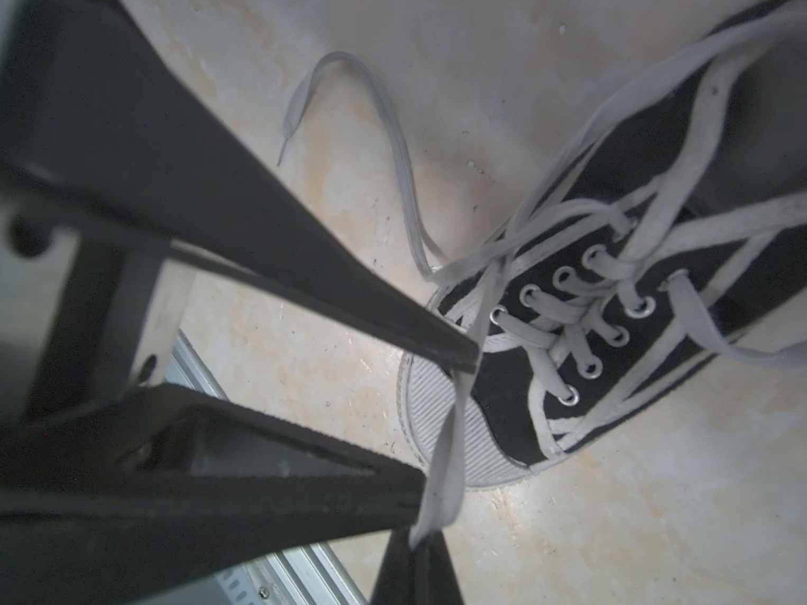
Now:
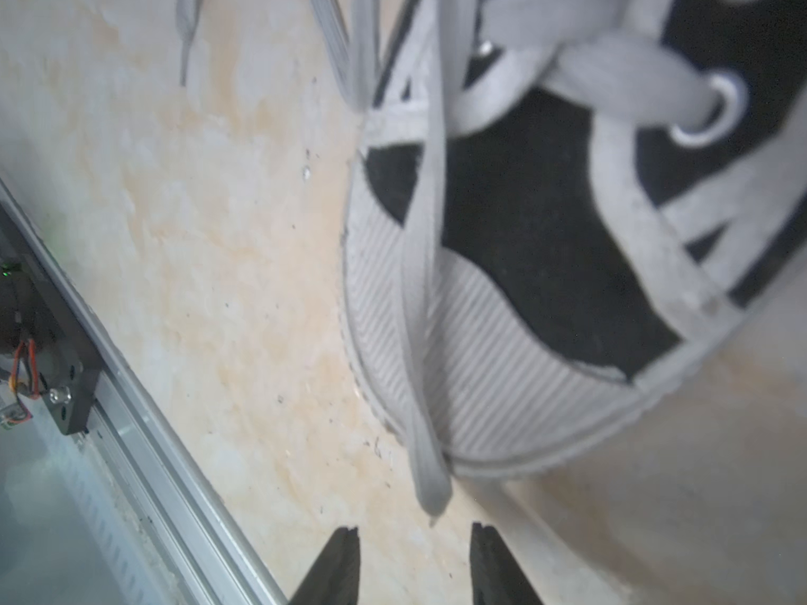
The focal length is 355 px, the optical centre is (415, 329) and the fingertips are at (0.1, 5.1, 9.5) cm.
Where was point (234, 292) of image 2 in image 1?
[301, 326]
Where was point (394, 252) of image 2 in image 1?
[444, 390]
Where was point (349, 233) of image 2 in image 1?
[414, 363]
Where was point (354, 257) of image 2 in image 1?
[415, 376]
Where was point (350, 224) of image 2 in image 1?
[416, 359]
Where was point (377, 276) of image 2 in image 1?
[430, 393]
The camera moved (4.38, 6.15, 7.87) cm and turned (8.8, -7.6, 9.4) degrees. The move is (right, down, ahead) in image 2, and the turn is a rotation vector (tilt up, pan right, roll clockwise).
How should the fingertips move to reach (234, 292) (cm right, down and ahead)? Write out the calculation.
Same point in image 1: (301, 326)
Lens distortion: small
Corrected for the turn = (301, 326) rotated by (-8.8, 7.6, -9.4) degrees = (355, 395)
Parallax in x = 355 - 234 = 121 px
Pixels from centre = 355 - 415 = -60 px
Depth = (focal length * move right - pixels from centre * move ahead) / parallax = (355 * 4.38 - (-60) * 7.87) / 121 = (1554.9 - (-472.2)) / 121 = 2027.1 / 121 = 16.8 cm
Right of the camera = (x - centre x) * depth / focal length = (234 - 415) * 16.8 / 355 = -8.6 cm
Down from the camera = (y - centre y) * depth / focal length = (292 - 329) * 16.8 / 355 = -1.8 cm
From the fingertips = (right, down, depth) - fingertips = (-8.6, -1.8, 16.8) - (0.1, 5.1, 9.5) = (-8.7, -6.9, 7.3) cm
Is that point where the fingertips would close? no
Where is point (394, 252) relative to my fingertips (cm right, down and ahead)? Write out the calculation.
Same point in image 1: (444, 390)
Lens distortion: small, but non-square pixels can throw off triangulation
Estimated depth ~ 7.7 cm
Right of the camera ~ -0.5 cm
Down from the camera ~ -1.5 cm
From the fingertips = (right, down, depth) - fingertips = (-0.5, -1.5, 7.7) - (0.1, 5.1, 9.5) = (-0.6, -6.6, -1.8) cm
Is that point where the fingertips would close? no
